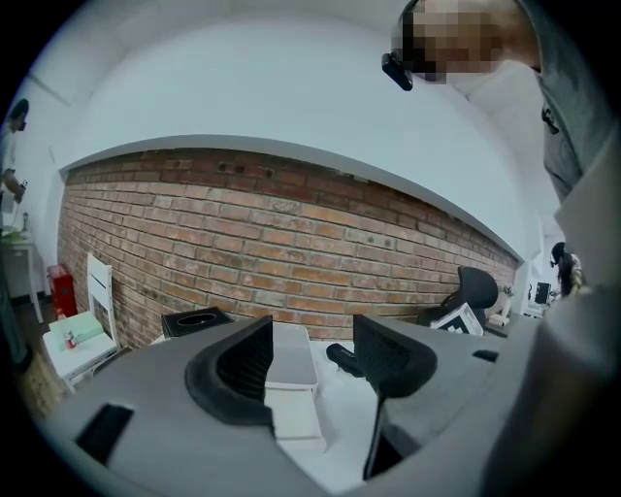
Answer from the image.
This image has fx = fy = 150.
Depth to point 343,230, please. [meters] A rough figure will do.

0.54 meters

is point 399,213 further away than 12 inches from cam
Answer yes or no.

yes

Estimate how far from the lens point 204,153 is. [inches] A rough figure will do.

18 inches

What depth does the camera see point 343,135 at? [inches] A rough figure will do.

15 inches

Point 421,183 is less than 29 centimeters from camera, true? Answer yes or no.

no

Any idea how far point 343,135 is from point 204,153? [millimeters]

545 millimeters

